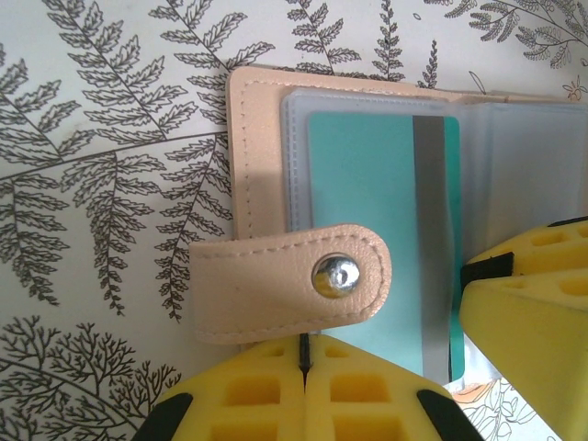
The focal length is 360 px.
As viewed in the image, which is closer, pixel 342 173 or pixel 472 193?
pixel 342 173

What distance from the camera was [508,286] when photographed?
95mm

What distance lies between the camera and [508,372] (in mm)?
93

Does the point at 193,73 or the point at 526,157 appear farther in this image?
the point at 526,157

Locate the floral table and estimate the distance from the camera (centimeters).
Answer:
(111, 138), 7.8 centimeters

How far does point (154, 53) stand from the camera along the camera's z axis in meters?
0.081

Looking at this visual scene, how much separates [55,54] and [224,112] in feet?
0.119

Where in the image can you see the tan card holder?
(259, 138)

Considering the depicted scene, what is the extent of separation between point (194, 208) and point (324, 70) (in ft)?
0.175

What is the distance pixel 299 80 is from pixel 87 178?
0.056 metres

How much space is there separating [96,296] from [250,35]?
0.073 m

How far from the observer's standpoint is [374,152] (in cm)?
9.9

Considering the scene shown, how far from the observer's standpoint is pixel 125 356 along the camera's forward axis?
80 millimetres

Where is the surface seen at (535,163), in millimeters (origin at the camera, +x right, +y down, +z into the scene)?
(89, -22, 133)

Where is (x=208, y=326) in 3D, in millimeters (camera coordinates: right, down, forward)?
(-18, 22, 74)

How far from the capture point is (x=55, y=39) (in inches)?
2.86

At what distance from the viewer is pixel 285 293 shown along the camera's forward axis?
72mm

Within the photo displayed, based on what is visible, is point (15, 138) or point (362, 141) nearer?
point (15, 138)

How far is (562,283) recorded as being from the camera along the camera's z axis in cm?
8.8
